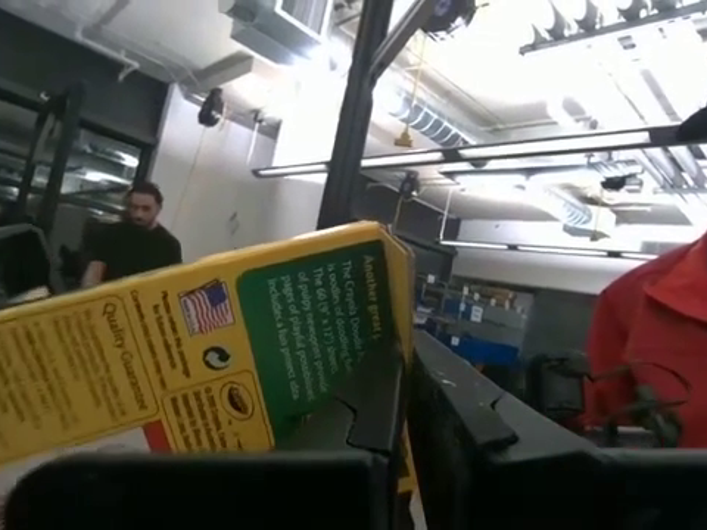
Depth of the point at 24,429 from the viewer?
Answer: 0.11 metres
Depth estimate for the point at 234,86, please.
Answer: 4.29 metres
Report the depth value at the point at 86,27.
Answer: 3.71 metres
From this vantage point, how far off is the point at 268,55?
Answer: 2.89 metres
